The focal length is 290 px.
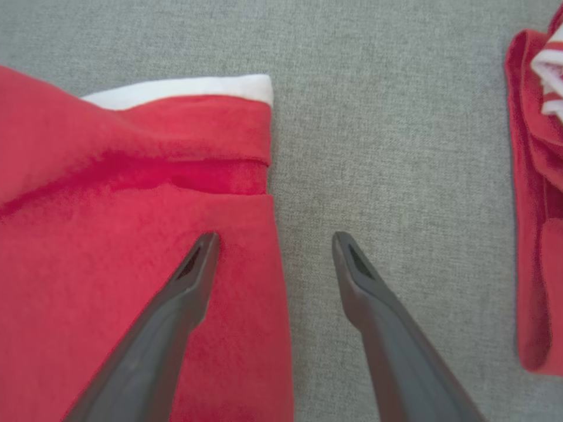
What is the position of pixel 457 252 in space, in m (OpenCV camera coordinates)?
(0.072, 0.017, 0.116)

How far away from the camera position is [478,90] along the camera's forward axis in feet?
0.419

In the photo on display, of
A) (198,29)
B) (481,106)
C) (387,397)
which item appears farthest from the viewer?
(198,29)

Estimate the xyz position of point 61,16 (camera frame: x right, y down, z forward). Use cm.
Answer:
(-13.4, -11.9, 16.7)

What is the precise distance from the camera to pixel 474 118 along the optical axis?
125 millimetres

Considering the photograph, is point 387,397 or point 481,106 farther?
point 481,106

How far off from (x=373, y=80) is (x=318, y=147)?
4.3 cm

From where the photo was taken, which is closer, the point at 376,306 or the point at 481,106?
the point at 376,306

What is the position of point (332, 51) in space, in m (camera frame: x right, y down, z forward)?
(0.025, -0.078, 0.139)

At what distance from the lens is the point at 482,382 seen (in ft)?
0.358

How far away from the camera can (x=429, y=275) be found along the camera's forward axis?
0.116m

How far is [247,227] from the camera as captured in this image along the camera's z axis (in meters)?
0.112

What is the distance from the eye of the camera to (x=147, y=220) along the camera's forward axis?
0.113 metres

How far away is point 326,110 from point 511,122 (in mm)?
81

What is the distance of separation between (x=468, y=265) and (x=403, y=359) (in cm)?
7.5

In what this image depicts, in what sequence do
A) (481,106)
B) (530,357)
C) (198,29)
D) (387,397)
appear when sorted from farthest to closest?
(198,29) → (481,106) → (530,357) → (387,397)

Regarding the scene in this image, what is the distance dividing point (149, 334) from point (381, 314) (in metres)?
0.056

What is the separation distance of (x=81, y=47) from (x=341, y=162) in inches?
6.34

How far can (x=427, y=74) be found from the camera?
132 millimetres

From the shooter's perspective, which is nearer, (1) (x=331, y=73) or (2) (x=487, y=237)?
(2) (x=487, y=237)

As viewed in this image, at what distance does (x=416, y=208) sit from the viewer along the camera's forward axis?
0.397 ft

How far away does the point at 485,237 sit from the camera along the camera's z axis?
0.381 ft
